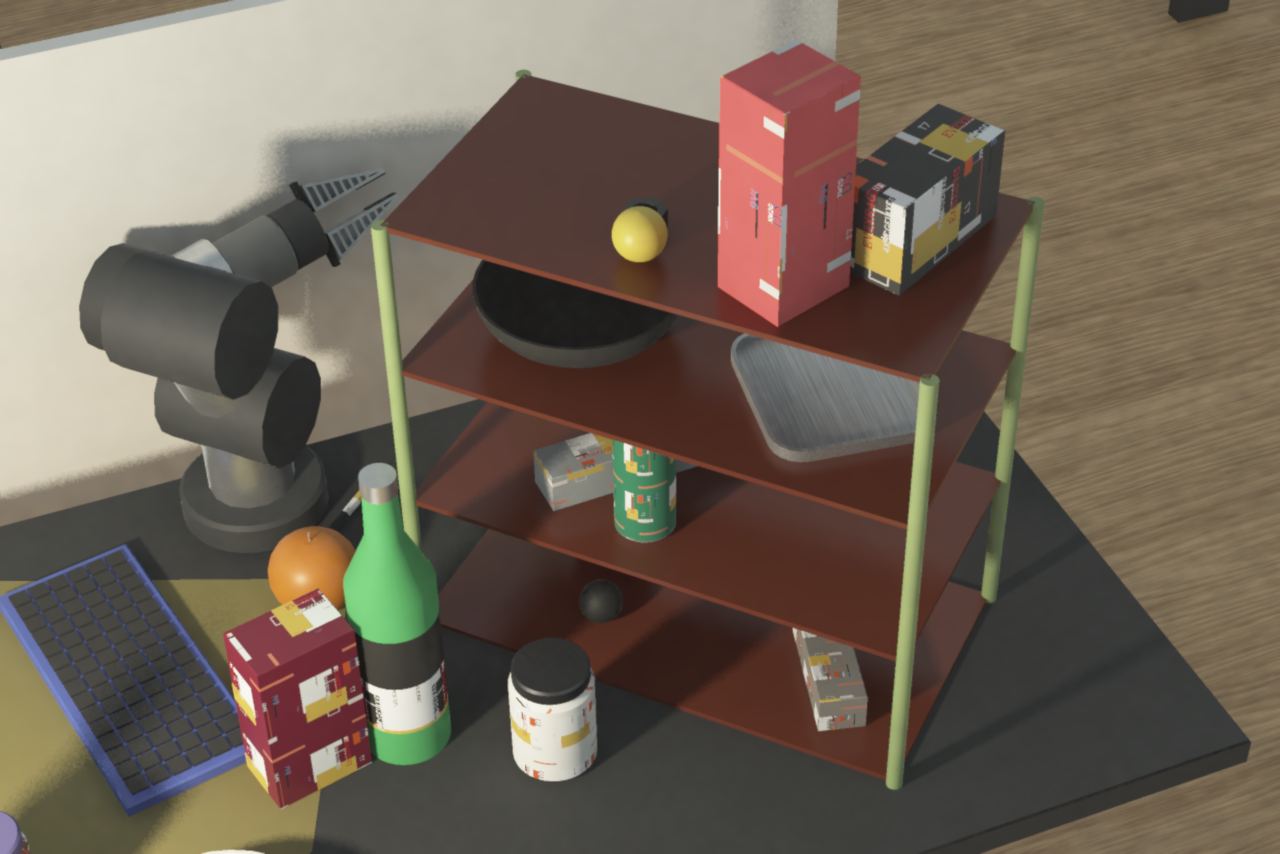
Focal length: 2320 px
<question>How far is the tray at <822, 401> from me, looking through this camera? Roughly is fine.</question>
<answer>Close to 1.9 m.</answer>
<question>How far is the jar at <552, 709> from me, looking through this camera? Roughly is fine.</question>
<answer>Close to 1.9 m.</answer>
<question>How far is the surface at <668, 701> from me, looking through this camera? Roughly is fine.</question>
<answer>Close to 2.0 m.</answer>
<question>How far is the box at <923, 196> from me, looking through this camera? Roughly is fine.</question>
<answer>Close to 1.7 m.</answer>
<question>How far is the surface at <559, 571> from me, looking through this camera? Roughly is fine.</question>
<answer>Close to 2.2 m.</answer>
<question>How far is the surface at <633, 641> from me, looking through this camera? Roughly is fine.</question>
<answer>Close to 2.1 m.</answer>
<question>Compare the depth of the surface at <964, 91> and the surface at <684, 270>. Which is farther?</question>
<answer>the surface at <964, 91></answer>
